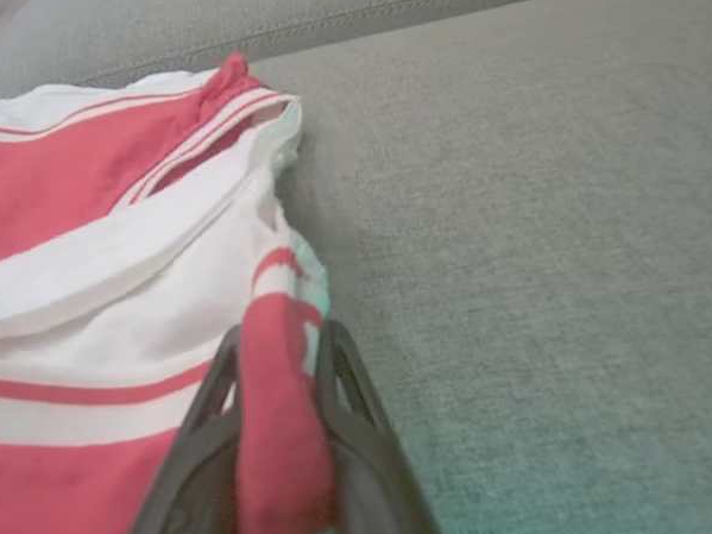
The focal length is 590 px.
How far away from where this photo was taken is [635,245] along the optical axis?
0.156 metres

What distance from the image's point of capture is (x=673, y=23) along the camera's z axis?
0.259 metres

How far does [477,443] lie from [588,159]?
0.104 m

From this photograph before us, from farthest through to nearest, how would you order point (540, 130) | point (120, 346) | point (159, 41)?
1. point (159, 41)
2. point (540, 130)
3. point (120, 346)

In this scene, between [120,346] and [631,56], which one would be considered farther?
[631,56]

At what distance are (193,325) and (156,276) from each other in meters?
0.021

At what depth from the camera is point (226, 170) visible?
0.523 feet

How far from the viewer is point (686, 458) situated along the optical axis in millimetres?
115

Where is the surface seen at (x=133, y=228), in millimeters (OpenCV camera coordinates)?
(-58, -10, 149)

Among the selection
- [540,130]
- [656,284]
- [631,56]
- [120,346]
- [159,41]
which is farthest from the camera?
[159,41]

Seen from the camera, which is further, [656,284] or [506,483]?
[656,284]

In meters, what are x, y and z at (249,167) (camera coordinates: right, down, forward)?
(-0.029, -0.027, 0.159)

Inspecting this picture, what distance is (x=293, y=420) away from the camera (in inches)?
3.07

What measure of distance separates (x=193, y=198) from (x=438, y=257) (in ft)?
0.219

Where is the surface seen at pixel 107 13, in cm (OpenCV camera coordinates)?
(-21.4, -21.9, 49.1)

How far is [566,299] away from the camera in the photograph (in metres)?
0.145

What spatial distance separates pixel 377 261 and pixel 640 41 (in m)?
0.163

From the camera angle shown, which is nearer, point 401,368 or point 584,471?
point 584,471

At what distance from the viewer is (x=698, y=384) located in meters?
0.126

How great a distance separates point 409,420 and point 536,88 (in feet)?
0.488

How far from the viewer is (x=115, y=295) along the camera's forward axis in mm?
135

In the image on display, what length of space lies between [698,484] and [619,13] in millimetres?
232

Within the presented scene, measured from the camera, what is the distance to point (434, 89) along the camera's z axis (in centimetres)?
23.7
